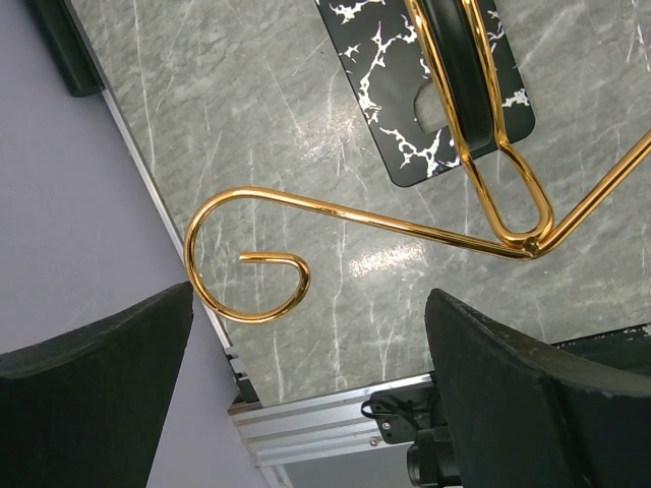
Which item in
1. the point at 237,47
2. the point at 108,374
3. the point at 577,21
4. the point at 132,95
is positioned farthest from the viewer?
the point at 132,95

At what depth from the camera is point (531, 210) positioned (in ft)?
1.296

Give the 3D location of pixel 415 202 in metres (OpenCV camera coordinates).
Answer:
(0.096, -0.046, 0.419)

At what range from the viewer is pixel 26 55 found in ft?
1.388

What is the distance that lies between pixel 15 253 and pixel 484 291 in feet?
1.491

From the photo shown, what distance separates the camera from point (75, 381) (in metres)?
0.079

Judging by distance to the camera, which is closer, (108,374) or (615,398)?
(615,398)

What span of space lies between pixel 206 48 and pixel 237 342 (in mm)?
351

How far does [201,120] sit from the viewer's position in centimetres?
44.7

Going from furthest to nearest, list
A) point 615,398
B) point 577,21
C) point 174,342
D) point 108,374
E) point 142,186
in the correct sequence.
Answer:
point 142,186 > point 577,21 > point 174,342 > point 108,374 > point 615,398

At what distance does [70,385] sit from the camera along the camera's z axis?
0.254 ft

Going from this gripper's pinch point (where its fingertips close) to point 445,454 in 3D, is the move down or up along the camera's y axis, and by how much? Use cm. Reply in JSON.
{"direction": "down", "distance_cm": 16.3}

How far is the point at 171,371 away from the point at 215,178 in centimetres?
36.4

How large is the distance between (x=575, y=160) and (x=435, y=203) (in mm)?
134

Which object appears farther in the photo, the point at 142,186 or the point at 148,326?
the point at 142,186

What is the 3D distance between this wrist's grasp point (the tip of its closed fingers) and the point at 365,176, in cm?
29.3

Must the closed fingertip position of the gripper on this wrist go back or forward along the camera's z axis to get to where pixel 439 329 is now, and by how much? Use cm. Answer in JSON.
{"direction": "back", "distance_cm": 2.1}

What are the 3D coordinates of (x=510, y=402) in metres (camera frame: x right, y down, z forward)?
(0.038, 0.032, 0.081)

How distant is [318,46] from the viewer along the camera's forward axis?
15.69 inches

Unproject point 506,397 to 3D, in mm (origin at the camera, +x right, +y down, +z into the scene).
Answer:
(38, 31, 82)

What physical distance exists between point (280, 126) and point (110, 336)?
1.210 feet

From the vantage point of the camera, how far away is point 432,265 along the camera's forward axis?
0.433m

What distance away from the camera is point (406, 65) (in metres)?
0.367

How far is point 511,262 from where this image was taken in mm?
414

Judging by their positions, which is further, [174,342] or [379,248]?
[379,248]

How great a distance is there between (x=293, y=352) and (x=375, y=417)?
129mm

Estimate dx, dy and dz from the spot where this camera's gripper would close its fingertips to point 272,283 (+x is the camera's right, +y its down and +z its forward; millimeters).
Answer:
(-57, 26, 333)
